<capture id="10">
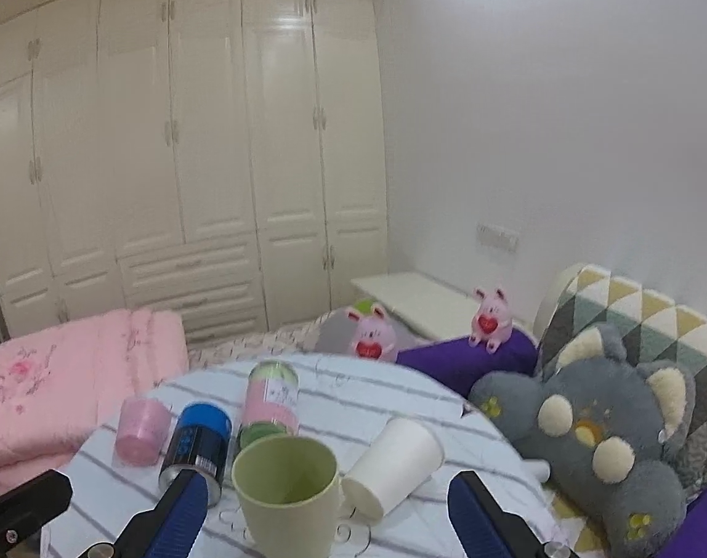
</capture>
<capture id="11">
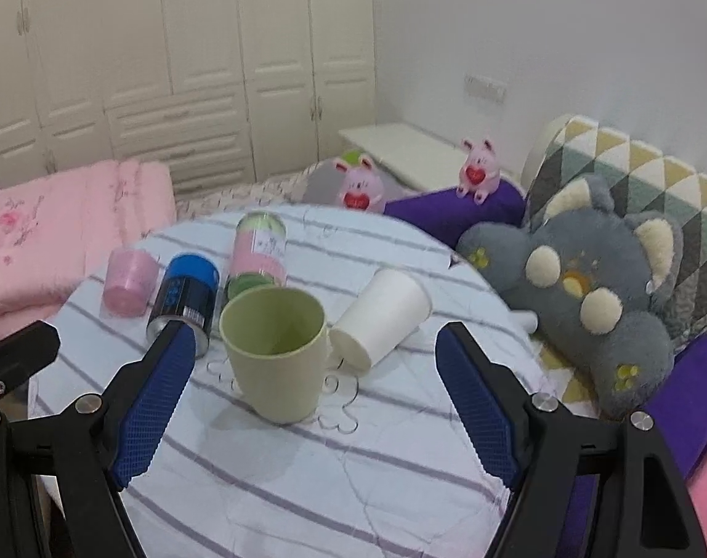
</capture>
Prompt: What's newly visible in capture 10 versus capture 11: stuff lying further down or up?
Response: Up

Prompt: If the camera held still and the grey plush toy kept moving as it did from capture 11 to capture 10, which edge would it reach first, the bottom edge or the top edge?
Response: The bottom edge

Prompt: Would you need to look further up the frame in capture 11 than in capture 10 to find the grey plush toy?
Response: Yes

